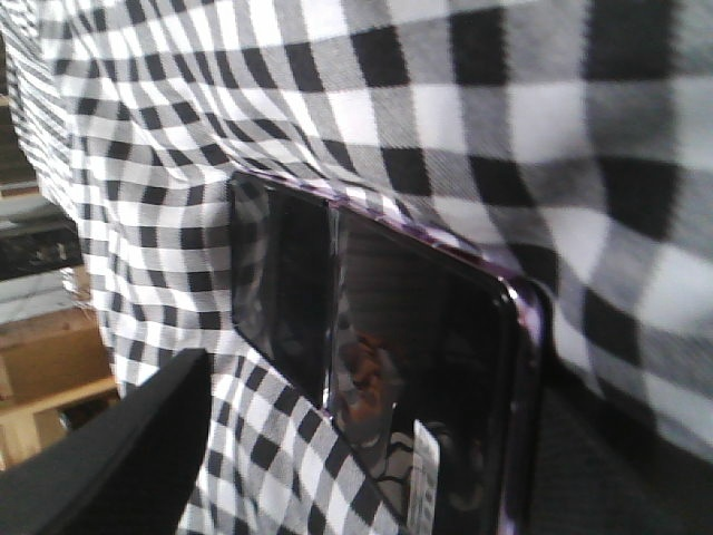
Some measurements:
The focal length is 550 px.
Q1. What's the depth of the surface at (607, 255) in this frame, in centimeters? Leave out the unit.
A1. 7.7

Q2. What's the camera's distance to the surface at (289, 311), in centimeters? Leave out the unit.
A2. 19.9

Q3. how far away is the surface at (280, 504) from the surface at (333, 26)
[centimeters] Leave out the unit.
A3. 17.5

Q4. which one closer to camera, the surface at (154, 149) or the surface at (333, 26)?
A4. surface at (333, 26)

